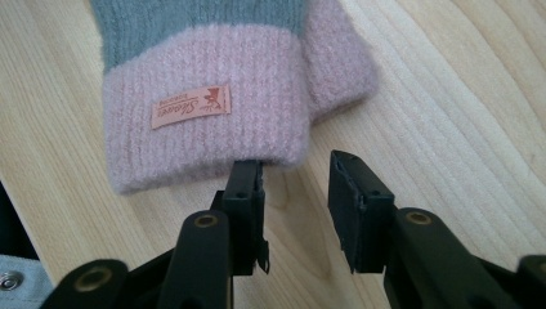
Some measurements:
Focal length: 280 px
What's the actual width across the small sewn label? 11 mm
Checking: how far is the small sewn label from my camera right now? 109 mm
